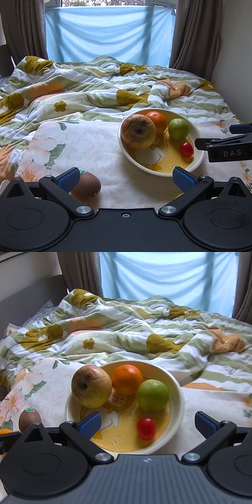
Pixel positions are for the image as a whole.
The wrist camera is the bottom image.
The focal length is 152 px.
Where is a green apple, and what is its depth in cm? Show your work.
Location: (153, 394)
Edge pixels: (150, 412), (154, 379)
Span in the image = √((154 - 150)² + (412 - 379)²) = 33 px
True span ≈ 5.2 cm
Distance from the camera = focal length · true span / span in the image = 152 · 5.2 / 33 = 24.0 cm
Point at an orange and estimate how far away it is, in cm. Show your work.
Location: (127, 380)
Edge pixels: (125, 364), (130, 395)
Span in the image = √((130 - 125)² + (395 - 364)²) = 31 px
True span ≈ 5.5 cm
Distance from the camera = focal length · true span / span in the image = 152 · 5.5 / 31 = 27.0 cm
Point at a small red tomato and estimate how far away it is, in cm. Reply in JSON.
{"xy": [146, 428], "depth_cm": 20.5}
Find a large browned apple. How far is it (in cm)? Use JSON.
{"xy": [90, 389], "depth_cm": 21.8}
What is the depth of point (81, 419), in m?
0.238
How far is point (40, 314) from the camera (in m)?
1.006
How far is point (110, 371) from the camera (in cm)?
30.1
